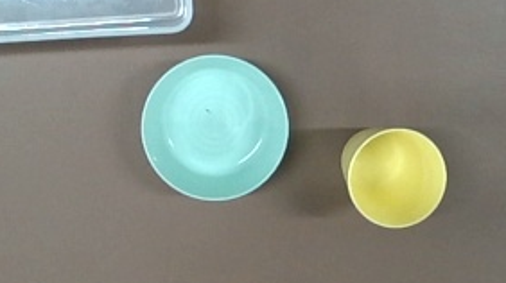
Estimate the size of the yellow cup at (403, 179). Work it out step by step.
Real size ≈ 7.7 cm
Edges: (345, 179), (445, 179)
Apparent size = 445 - 345 = 100 px
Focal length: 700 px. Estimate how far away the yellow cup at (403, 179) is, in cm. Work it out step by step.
Depth = focal length * real size / apparent size = 700 * 7.7 / 100 = 53.9 cm
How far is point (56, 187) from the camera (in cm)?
61.1
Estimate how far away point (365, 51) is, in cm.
60.1
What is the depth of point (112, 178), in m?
0.61
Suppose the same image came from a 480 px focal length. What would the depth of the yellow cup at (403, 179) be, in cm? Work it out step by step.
Depth = focal length * real size / apparent size = 480 * 7.7 / 100 = 37.0 cm
